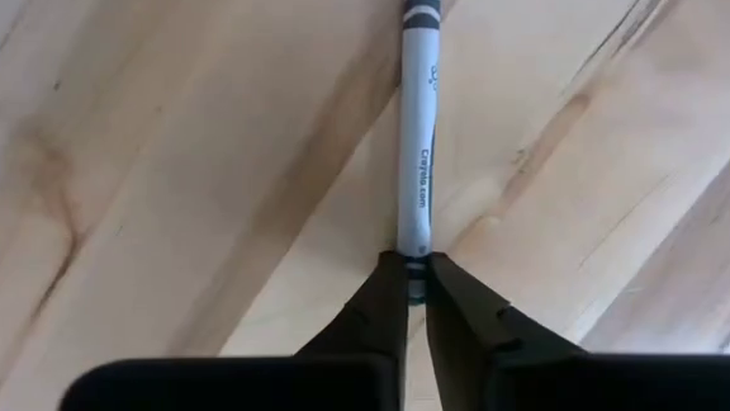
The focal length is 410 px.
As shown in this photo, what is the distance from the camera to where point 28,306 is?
0.368ft

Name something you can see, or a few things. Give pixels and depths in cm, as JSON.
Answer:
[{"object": "grey crayon", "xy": [420, 137], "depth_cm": 10.0}]

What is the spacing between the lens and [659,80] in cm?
10.2

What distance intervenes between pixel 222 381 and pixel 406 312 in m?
0.049

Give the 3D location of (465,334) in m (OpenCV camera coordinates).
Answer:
(0.017, 0.022, 0.070)

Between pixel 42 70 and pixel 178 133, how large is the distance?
3.3 cm

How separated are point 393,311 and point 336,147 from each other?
0.157ft

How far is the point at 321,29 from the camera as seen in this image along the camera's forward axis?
9.8 centimetres

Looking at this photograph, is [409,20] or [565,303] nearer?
[409,20]

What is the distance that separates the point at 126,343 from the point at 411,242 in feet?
0.273

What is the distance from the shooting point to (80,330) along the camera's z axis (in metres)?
0.114

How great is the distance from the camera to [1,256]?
109 mm

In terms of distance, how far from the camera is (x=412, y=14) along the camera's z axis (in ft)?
0.311

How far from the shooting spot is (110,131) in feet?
0.334

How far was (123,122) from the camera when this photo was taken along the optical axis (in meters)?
0.101

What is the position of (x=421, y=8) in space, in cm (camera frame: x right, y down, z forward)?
(1.3, -4.6, 9.4)
